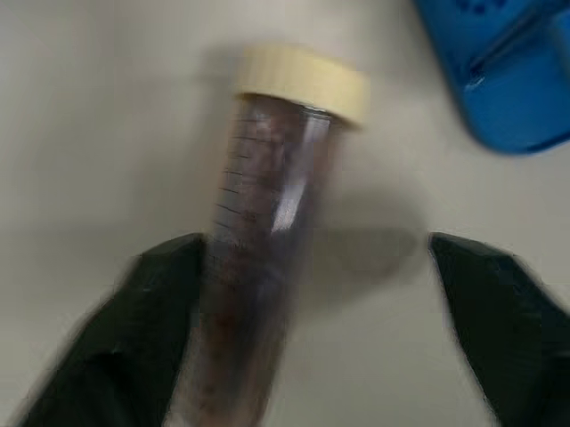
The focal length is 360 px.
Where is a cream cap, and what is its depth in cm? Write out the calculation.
Pixel: (291, 73)
Edges: (300, 103), (314, 52)
Span in pixels = √((314 - 300)² + (103 - 52)²) = 53 px
True span ≈ 1.1 cm
Depth = focal length × true span / span in pixels = 360 × 1.1 / 53 = 7.5 cm
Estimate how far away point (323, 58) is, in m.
0.078
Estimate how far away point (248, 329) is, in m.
0.087
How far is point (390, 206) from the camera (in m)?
0.104
